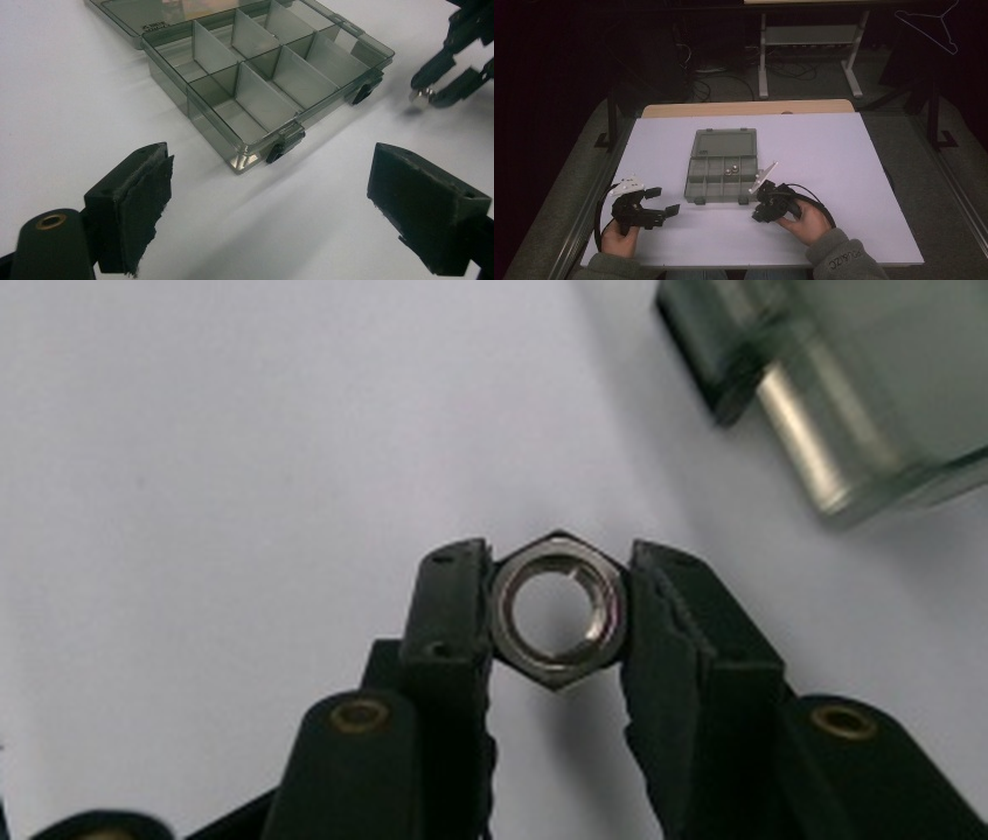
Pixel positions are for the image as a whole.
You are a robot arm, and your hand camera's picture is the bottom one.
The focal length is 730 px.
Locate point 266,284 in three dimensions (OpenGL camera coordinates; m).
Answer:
(-0.048, 0.058, -0.152)

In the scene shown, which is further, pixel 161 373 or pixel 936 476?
pixel 161 373

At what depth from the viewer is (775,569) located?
12.9 cm

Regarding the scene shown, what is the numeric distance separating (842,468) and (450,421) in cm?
7.0

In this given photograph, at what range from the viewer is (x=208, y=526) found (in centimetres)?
14.4

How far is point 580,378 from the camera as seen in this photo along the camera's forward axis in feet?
0.457

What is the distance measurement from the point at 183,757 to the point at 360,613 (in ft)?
0.141

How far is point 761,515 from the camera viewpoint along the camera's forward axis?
0.428 ft

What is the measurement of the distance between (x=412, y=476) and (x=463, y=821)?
0.258ft

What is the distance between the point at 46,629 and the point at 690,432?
13.2 cm

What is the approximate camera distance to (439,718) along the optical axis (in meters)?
0.074

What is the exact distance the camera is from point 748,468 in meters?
0.132

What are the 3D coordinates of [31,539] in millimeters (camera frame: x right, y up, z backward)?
(-95, 4, -148)

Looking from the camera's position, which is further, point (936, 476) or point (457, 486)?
point (457, 486)

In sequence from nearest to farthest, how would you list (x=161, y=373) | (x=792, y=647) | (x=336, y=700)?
(x=336, y=700)
(x=792, y=647)
(x=161, y=373)

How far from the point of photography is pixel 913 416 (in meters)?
0.130

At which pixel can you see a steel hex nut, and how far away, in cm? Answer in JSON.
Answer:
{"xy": [553, 606], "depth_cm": 12.2}

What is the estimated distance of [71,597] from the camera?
14.5 cm
